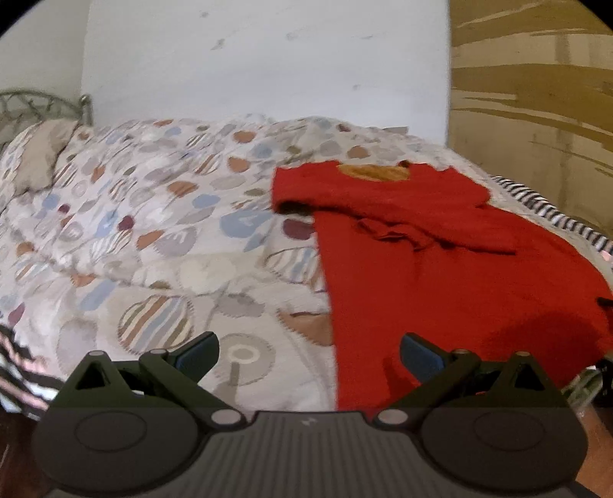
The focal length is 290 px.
Question: Which one is more in the foreground, point (153, 81) or the red garment at pixel (440, 268)?
Answer: the red garment at pixel (440, 268)

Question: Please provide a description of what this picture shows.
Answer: A red garment lies spread over a bed with a patterned cover, with a black gripper in the foreground and a white wall behind.

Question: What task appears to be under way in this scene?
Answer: Handling clothing, possibly folding it.

Question: I'd like the distance from the camera to point (536, 375). Answer in cm.
Answer: 6.6 centimetres

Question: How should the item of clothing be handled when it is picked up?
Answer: It should be gripped firmly by a fold or edge and lifted gently to avoid stretching the fabric.

Question: Would you say the patterned duvet at pixel (161, 214) sits under 59 centimetres away from the camera? Answer yes or no.
Answer: yes

Question: How far is point (433, 148) from where the picture was taken (cm)?
Answer: 79.4 centimetres

